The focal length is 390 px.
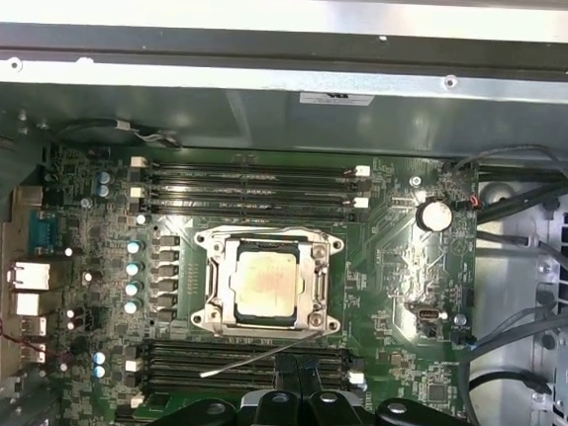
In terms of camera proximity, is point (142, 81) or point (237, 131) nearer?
point (142, 81)

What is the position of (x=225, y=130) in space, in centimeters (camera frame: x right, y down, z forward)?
(-3.4, -4.7, 22.5)

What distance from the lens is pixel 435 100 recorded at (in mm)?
129

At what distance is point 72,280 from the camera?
0.267 meters

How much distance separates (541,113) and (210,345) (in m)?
0.228

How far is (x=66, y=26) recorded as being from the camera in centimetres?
12.2

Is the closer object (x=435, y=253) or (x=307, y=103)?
(x=307, y=103)

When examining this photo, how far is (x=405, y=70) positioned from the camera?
125mm

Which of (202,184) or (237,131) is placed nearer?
(237,131)

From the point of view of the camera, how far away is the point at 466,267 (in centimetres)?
27.3

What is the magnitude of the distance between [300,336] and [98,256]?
151 millimetres

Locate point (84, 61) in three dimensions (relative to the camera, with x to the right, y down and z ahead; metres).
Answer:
(-0.064, -0.048, 0.123)

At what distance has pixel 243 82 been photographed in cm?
12.4

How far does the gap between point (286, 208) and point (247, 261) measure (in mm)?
45

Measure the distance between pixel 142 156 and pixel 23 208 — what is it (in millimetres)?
85

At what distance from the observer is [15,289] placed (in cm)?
24.2

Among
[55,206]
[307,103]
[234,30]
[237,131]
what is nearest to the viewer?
[234,30]

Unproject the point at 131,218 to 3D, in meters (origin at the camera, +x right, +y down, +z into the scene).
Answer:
(-0.106, 0.004, 0.269)

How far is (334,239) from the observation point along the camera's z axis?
270 millimetres

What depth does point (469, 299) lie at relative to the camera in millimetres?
269

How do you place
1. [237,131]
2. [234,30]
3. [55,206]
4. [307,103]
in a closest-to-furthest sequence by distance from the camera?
[234,30] < [307,103] < [237,131] < [55,206]

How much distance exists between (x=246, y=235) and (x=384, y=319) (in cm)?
11.1

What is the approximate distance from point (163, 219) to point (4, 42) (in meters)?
0.159
